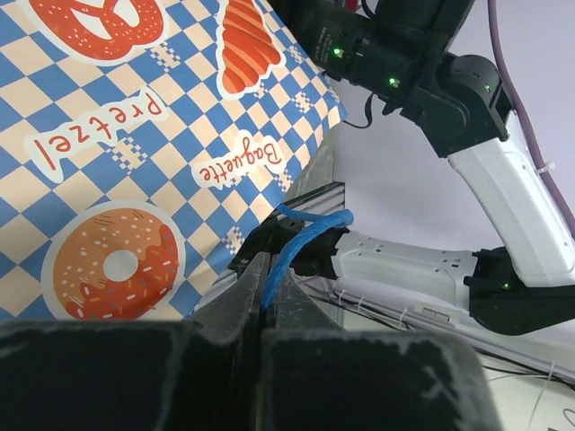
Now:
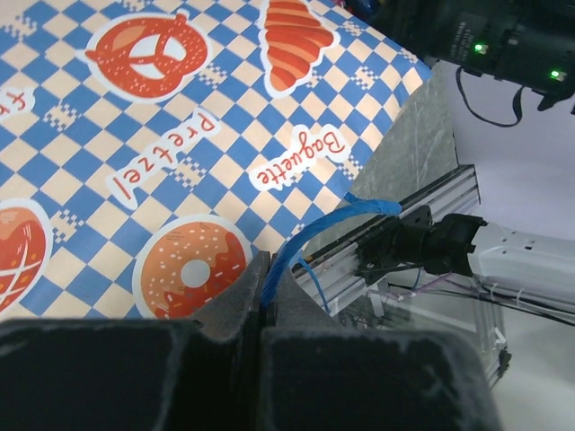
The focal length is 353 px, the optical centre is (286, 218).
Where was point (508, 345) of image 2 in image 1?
hidden
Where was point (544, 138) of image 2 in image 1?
[400, 173]
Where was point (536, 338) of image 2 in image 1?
hidden
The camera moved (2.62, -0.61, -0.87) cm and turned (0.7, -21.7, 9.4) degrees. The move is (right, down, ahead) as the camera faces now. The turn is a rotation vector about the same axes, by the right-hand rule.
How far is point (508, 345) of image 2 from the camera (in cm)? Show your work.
In image 1: hidden, so can't triangulate
Depth by eye ≈ 95.7 cm
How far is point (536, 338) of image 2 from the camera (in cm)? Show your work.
In image 1: hidden, so can't triangulate
Depth by eye ≈ 89.8 cm
